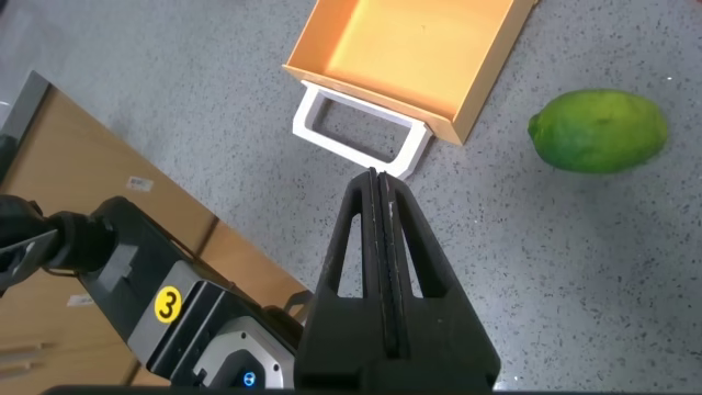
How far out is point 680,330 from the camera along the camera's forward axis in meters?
0.246

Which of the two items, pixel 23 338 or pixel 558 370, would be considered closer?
pixel 558 370

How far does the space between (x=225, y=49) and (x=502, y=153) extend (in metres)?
0.410

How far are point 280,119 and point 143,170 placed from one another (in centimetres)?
88.4

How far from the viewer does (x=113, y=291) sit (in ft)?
1.756

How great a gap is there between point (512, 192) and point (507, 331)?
11.8 centimetres

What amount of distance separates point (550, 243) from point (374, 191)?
0.244 metres

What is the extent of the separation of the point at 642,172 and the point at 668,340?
0.403 ft

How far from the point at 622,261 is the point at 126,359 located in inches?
65.10

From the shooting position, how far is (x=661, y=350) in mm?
248

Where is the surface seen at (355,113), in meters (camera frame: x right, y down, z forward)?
(0.009, -0.098, 0.397)

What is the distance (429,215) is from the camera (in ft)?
1.111

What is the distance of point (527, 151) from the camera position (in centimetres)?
31.2

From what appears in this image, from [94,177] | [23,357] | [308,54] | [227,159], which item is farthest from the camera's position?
[23,357]

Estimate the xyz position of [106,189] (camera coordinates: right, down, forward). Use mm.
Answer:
(-718, -37, 1051)

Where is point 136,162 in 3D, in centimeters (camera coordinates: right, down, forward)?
(-65.8, -12.0, 110.0)

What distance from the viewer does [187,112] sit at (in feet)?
1.716

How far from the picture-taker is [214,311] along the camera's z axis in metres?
0.479

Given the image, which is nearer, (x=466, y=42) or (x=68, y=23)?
(x=466, y=42)

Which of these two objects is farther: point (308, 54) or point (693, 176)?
point (308, 54)

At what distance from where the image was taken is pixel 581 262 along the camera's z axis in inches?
10.96

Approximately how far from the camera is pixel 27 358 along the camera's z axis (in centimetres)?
111.4

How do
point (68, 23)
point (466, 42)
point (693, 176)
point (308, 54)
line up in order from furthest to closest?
point (68, 23) > point (308, 54) > point (466, 42) > point (693, 176)
